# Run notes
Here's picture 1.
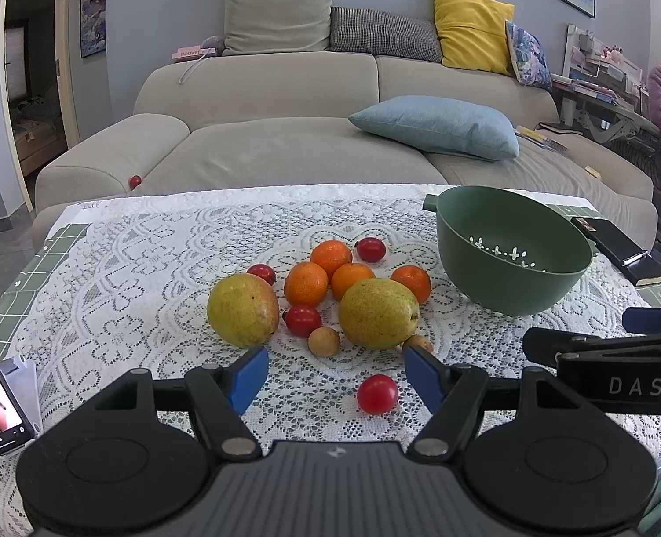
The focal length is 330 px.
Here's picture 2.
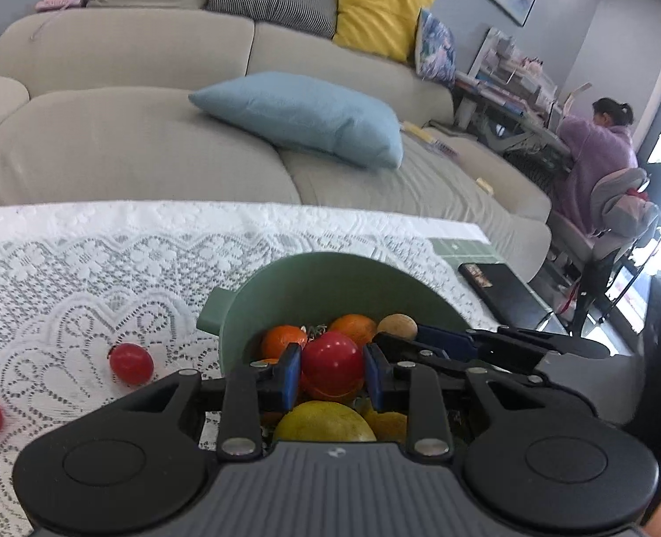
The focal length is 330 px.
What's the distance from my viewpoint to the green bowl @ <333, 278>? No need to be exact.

27 centimeters

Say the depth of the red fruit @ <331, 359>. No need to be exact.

14 centimeters

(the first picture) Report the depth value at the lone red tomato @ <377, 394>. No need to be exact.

23 centimeters

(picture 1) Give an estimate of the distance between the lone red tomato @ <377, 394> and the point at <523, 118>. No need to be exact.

158 centimeters

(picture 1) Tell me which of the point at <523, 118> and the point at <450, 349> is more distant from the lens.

the point at <523, 118>

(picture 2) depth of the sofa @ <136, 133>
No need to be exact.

48 centimeters

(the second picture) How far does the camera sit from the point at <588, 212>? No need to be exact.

112 centimeters

